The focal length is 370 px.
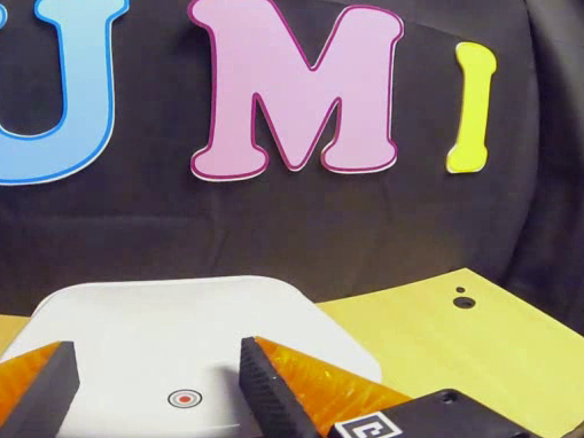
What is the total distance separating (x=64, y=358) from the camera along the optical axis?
0.12m

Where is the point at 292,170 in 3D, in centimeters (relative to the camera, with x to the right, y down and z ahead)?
(0.1, -8.7, 58.3)

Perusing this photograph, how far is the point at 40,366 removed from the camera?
0.343ft

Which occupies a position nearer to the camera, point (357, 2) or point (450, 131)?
point (357, 2)

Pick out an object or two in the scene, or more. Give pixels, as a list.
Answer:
- wooden table [457,349]

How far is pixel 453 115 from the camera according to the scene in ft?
2.21

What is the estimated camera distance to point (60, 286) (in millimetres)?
530

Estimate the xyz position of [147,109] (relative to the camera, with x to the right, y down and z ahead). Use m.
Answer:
(-0.192, -0.171, 0.449)

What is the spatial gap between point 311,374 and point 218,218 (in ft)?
1.55

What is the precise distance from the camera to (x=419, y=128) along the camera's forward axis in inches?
25.56

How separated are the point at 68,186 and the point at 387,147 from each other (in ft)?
1.75

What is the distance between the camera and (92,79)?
0.40 meters

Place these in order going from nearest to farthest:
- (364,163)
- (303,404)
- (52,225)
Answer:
1. (303,404)
2. (52,225)
3. (364,163)

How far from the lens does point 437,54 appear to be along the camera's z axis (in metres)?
0.60

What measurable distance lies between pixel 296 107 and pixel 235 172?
5.78 inches

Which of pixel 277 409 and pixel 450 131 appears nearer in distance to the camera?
pixel 277 409

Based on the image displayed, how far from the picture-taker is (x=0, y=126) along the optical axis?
36.6cm

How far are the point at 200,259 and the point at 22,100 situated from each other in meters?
0.40
